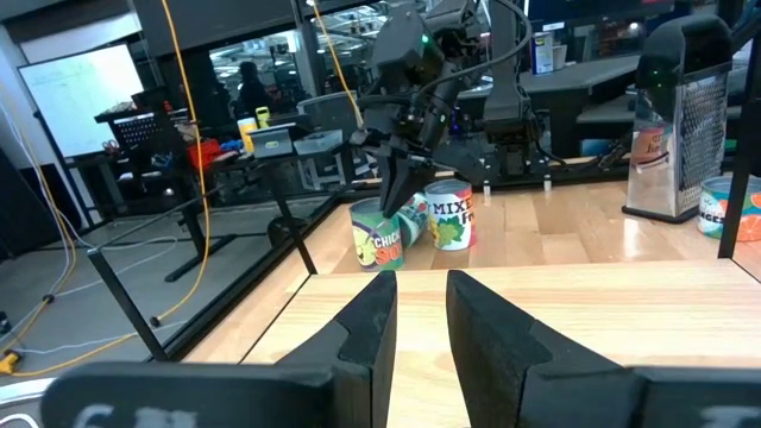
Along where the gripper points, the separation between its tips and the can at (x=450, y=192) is 39.7 cm.
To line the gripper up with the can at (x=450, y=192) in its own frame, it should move 7.6 cm right and 8.6 cm down.
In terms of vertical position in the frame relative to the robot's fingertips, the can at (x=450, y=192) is further up.
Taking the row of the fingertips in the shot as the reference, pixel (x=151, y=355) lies below it.
